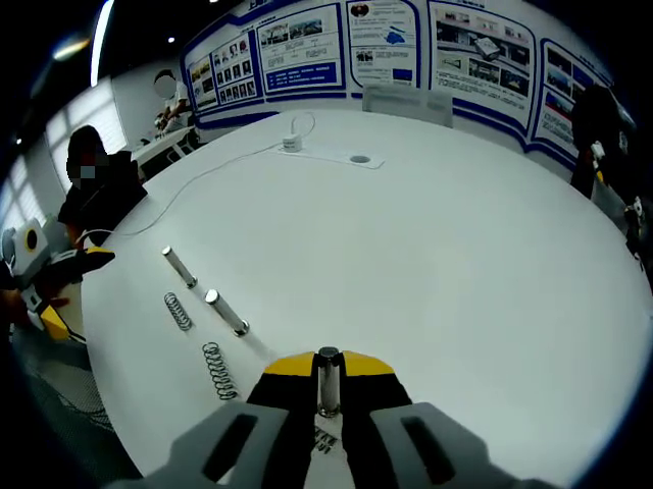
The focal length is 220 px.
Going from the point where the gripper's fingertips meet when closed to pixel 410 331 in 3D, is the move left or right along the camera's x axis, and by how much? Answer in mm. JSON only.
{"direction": "right", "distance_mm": 65}

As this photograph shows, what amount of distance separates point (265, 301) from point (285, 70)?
276.7 cm

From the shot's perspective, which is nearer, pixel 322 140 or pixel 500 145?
pixel 322 140

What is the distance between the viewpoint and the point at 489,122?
1.217m

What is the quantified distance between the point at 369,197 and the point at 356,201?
0.076 feet

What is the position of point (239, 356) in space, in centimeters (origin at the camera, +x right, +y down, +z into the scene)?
(-7.9, 9.0, 15.8)

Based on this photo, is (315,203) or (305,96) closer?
(315,203)

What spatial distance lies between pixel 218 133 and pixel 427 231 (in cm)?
437.8

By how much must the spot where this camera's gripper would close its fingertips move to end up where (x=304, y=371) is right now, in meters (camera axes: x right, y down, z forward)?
(-0.015, -0.009, -0.041)

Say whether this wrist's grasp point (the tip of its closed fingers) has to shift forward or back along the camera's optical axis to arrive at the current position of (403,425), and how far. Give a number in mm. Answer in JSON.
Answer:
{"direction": "back", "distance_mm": 81}

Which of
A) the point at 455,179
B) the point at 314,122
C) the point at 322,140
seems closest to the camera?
the point at 455,179

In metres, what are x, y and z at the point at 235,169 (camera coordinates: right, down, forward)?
(-0.218, -0.189, 0.432)

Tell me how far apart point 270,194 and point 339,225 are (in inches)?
5.63

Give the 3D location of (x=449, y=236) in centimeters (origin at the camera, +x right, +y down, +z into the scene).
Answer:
(15.0, -1.9, 24.1)

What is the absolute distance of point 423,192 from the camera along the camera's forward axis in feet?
1.031

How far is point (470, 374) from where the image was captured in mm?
129

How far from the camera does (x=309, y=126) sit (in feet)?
2.112

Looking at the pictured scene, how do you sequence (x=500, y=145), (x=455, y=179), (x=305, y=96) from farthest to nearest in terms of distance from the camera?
(x=305, y=96)
(x=500, y=145)
(x=455, y=179)

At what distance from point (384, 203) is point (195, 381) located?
0.314m

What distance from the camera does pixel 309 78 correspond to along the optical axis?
180.3 centimetres

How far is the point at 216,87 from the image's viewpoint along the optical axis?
94.25 inches

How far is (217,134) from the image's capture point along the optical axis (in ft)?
10.811

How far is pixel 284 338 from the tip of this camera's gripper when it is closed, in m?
0.063

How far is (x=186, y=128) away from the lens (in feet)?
4.935

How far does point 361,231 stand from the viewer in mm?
256

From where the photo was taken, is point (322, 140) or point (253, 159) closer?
point (253, 159)

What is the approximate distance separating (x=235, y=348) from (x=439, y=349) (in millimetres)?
176
